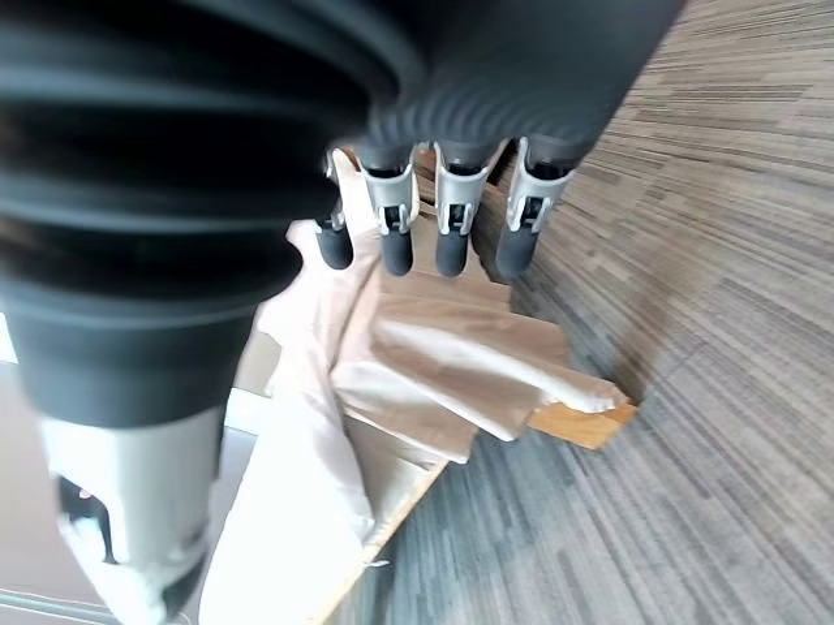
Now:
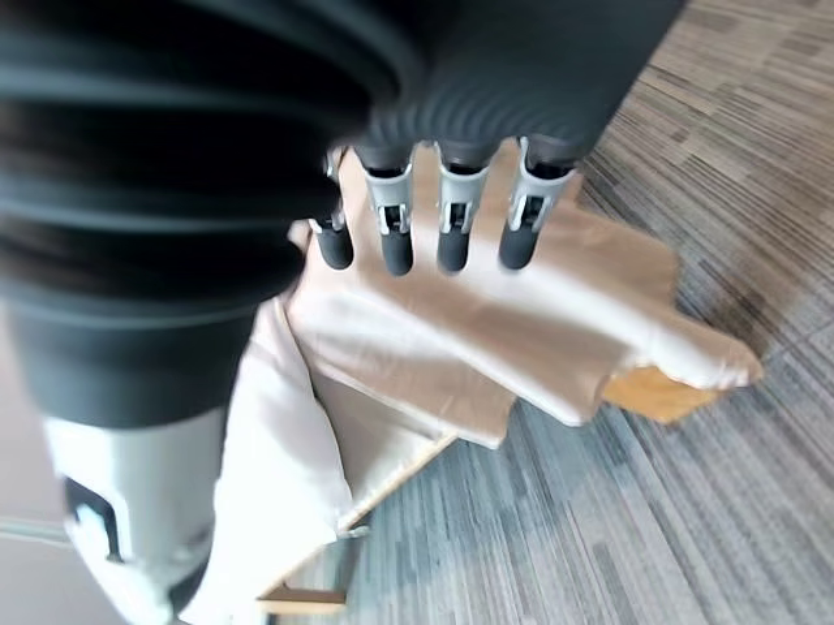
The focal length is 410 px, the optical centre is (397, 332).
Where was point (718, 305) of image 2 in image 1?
[617, 362]
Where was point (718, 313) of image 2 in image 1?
[617, 368]
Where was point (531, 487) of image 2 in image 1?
[515, 519]
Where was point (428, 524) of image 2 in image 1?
[441, 571]
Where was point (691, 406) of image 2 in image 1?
[605, 433]
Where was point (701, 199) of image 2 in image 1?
[604, 294]
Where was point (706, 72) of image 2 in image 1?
[602, 210]
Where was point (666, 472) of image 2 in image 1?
[597, 485]
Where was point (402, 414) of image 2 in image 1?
[403, 448]
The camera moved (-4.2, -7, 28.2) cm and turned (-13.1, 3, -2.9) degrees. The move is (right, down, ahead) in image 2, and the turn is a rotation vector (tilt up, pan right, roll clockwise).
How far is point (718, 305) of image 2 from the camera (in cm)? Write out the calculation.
Match in image 1: (617, 362)
Lens distortion: small
Without the rotation = (617, 362) rotated by (13.1, -3, 2.9) degrees = (592, 279)
Shift in x = 592 - 718 = -126 px
Pixels from centre = 592 - 397 = 195 px
Depth = (focal length * move right - pixels from centre * move ahead) / shift = (410 * (-4.2) - 195 * 28.2) / (-126) = (-1722 - 5499) / (-126) = -7221 / (-126) = 57.3 cm
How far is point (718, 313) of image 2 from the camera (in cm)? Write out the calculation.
Match in image 1: (617, 368)
Lens distortion: small
Without the rotation = (617, 368) rotated by (13.1, -3, 2.9) degrees = (591, 284)
Shift in x = 591 - 718 = -127 px
Pixels from centre = 591 - 397 = 194 px
Depth = (focal length * move right - pixels from centre * move ahead) / shift = (410 * (-4.2) - 194 * 28.2) / (-127) = (-1722 - 5470.8) / (-127) = -7192.8 / (-127) = 56.6 cm
